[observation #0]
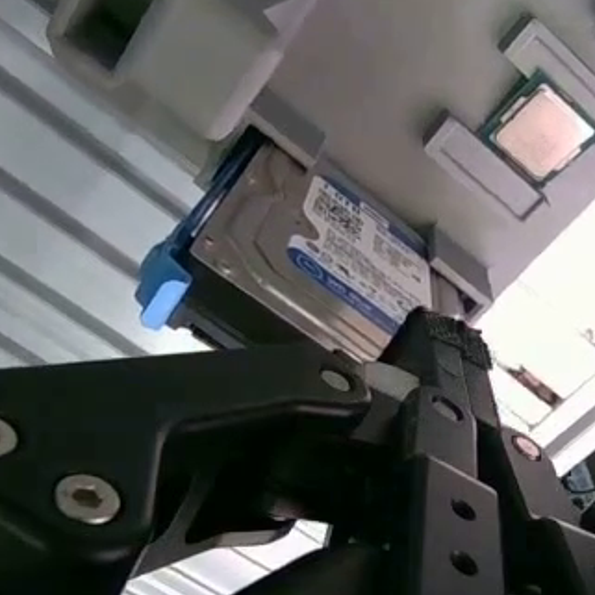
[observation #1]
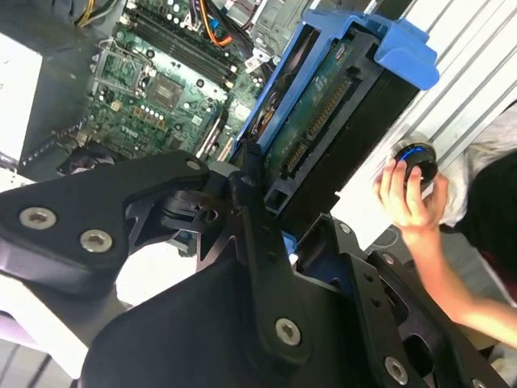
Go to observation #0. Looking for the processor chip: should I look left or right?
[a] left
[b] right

[b]

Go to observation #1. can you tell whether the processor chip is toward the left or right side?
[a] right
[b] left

[b]

